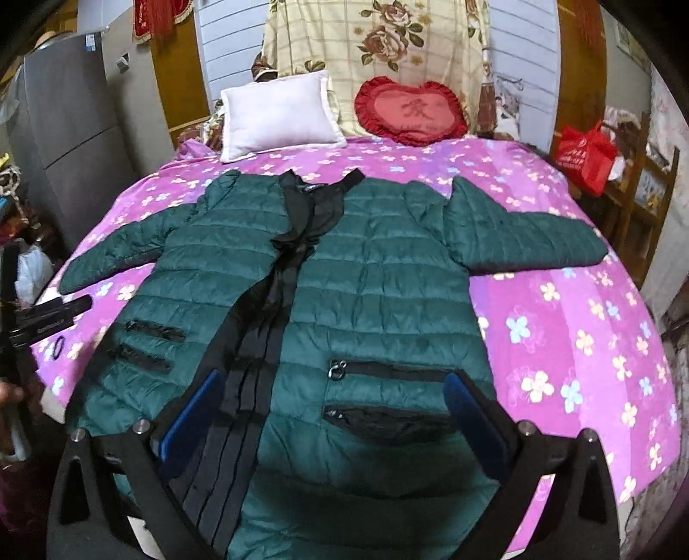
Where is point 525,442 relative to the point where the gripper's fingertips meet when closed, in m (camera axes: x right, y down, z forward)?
(0.058, 0.008, -0.075)

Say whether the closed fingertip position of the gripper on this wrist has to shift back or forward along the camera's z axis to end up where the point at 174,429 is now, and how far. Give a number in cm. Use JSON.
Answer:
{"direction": "back", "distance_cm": 6.5}

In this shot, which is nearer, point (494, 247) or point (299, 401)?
point (299, 401)

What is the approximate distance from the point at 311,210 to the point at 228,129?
70.5 centimetres

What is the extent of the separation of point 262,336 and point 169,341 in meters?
0.115

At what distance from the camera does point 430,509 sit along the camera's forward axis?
127mm

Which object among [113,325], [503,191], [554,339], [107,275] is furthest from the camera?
[503,191]

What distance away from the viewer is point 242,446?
168mm

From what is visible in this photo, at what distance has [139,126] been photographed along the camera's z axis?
1.136 metres

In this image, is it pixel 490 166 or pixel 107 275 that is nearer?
pixel 107 275

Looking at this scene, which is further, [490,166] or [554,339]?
[490,166]

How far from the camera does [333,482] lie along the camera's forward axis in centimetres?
15.5

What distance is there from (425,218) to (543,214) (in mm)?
297

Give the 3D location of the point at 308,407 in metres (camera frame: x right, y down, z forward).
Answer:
(-0.019, 0.090, 0.198)

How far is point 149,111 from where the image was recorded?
1070 mm

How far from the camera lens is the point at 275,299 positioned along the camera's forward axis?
276 mm

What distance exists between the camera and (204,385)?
0.090 m

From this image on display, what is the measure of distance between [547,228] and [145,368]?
641 millimetres

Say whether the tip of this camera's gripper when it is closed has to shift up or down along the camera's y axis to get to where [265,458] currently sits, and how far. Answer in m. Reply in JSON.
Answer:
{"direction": "down", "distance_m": 0.085}

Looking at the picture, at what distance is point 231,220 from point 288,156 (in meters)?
0.457

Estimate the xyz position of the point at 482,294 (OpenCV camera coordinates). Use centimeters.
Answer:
(19.3, 0.0, 29.9)

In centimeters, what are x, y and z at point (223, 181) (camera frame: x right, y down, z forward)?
(-21.2, -22.0, 45.0)

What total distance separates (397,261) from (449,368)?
0.490ft

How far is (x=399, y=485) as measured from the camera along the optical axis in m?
0.147

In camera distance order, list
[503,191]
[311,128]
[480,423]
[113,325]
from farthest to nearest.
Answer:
[311,128] → [503,191] → [113,325] → [480,423]

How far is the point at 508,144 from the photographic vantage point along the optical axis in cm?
75.9

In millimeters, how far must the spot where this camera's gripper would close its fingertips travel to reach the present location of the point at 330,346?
108
